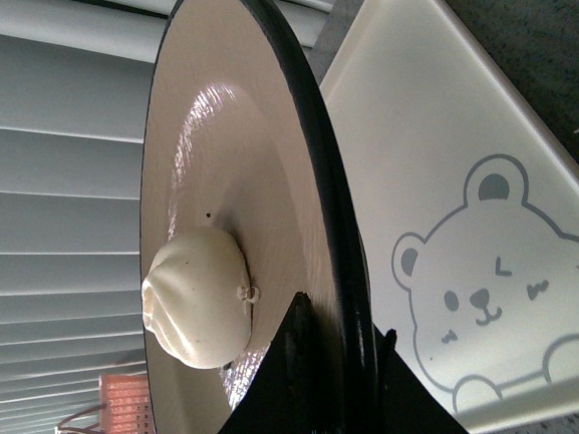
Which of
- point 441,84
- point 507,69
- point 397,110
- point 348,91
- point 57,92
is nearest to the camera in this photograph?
point 507,69

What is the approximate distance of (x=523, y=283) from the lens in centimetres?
17.0

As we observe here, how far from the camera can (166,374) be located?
0.728 ft

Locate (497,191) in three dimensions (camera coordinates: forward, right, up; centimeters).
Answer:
(18.4, 9.5, 1.1)

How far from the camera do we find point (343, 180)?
0.067 meters

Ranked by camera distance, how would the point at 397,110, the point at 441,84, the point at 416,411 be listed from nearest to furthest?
the point at 416,411
the point at 441,84
the point at 397,110

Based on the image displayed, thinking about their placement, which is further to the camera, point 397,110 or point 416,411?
point 397,110

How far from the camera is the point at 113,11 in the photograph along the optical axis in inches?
12.71

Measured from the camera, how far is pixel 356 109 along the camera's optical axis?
29.8 cm

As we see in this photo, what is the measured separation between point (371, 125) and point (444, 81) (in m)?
0.068

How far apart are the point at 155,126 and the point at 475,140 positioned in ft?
0.544

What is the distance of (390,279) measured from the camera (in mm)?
251

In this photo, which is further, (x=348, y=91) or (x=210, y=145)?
(x=348, y=91)

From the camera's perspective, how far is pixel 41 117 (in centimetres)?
38.5

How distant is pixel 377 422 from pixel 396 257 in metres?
0.192

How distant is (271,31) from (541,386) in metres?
0.166

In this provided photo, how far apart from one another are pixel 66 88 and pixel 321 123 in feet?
1.316

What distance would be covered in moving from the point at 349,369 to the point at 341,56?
0.286m

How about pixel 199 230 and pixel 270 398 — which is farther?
pixel 199 230

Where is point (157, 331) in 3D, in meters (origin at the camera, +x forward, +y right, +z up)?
(0.147, -0.049, -0.042)

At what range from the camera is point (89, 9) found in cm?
31.6

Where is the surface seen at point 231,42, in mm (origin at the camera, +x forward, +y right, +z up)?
(121, -18, 54)

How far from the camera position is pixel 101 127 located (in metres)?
0.408
